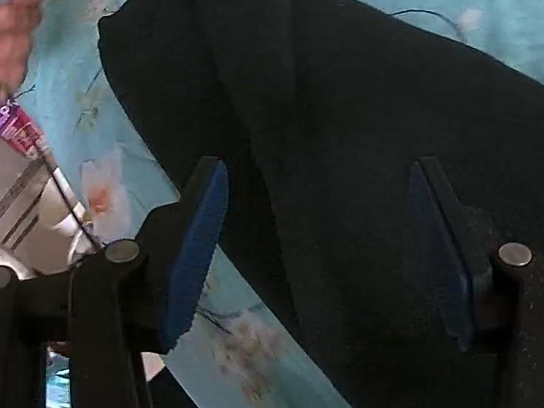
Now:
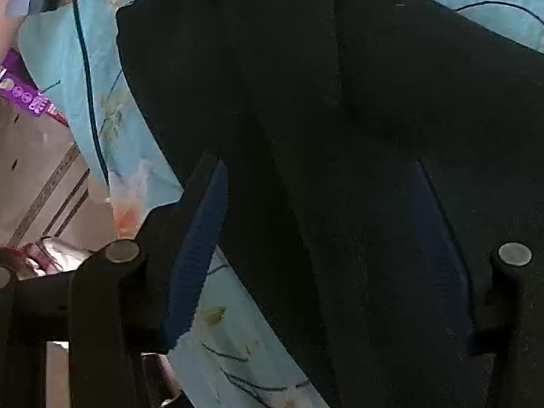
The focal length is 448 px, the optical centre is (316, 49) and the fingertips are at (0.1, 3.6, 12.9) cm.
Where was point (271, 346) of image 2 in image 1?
[228, 277]
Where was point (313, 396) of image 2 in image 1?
[265, 317]
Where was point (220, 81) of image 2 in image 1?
[194, 71]
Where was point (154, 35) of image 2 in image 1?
[133, 41]
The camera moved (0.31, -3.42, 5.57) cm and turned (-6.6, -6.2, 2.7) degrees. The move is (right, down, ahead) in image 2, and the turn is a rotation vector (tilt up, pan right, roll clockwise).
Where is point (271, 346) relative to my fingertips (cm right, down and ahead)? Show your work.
In image 1: (228, 277)
Lens distortion: too large to triangulate
Estimated depth ≈ 15.9 cm
Right of the camera ≈ -1.9 cm
Down from the camera ≈ 12.6 cm
Offset = (right, down, depth) - fingertips = (-1.9, 12.6, 15.9) - (0.1, 3.6, 12.9) = (-2.0, 9.0, 3.0) cm
Between the fingers? no
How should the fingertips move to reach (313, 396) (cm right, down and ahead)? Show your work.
In image 1: (265, 317)
Lens distortion: too large to triangulate
Estimated depth ≈ 13.6 cm
Right of the camera ≈ -0.1 cm
Down from the camera ≈ 13.6 cm
Offset = (right, down, depth) - fingertips = (-0.1, 13.6, 13.6) - (0.1, 3.6, 12.9) = (-0.2, 10.0, 0.7) cm
Between the fingers? no
